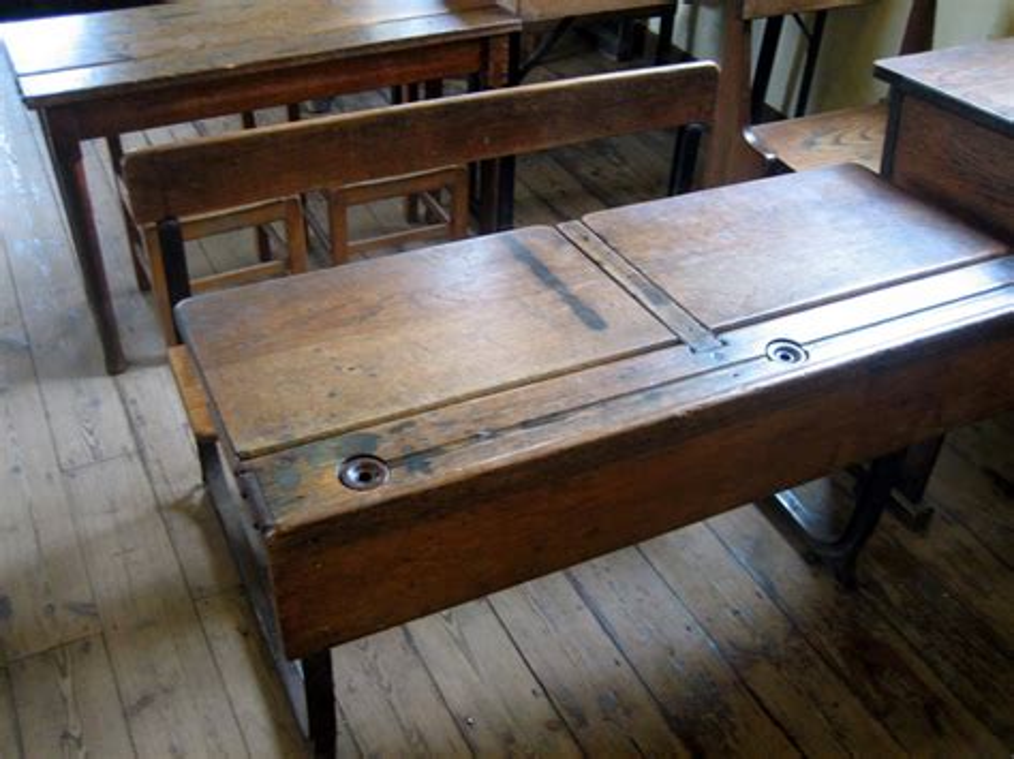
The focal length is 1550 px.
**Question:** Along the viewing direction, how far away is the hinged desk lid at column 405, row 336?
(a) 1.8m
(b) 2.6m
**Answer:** (a)

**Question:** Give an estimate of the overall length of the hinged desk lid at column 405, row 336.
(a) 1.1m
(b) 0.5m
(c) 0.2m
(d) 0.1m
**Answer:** (b)

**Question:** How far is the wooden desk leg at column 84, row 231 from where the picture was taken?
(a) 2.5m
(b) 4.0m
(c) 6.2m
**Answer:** (a)

